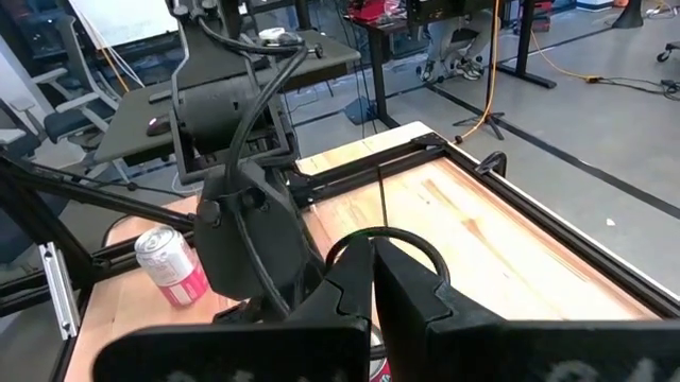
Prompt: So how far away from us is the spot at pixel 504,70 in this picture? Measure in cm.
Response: 343.1 centimeters.

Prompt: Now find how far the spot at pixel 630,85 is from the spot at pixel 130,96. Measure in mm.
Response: Estimated: 3459 millimeters.

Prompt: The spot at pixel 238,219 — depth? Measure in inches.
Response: I'd estimate 7.8 inches.

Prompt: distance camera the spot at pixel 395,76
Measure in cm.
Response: 371.1 centimeters from the camera.

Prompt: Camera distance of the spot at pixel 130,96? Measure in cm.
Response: The camera is 139.8 centimeters from the spot at pixel 130,96.

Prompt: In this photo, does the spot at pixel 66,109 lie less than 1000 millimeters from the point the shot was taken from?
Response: No

